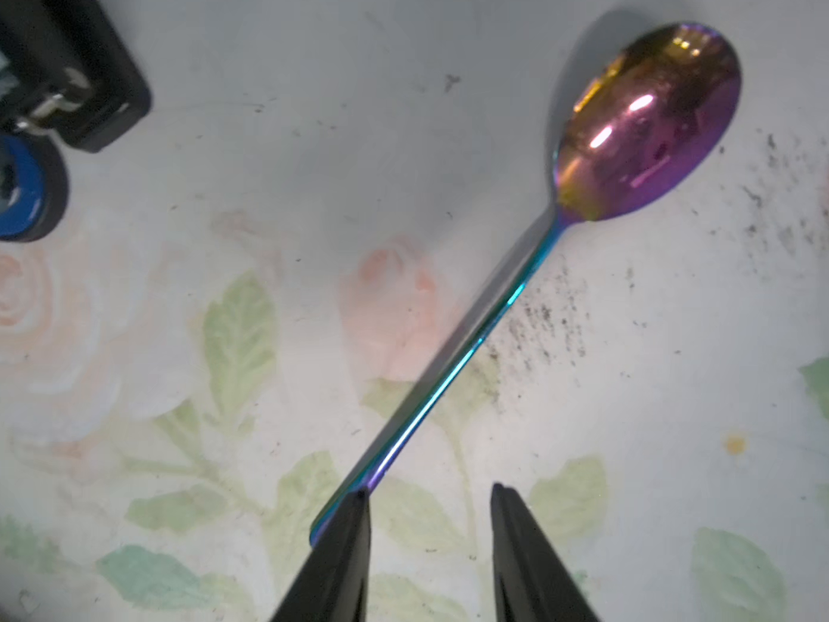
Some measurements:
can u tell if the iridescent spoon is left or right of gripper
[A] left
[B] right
B
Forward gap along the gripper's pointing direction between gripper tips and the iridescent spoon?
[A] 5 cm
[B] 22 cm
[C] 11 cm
A
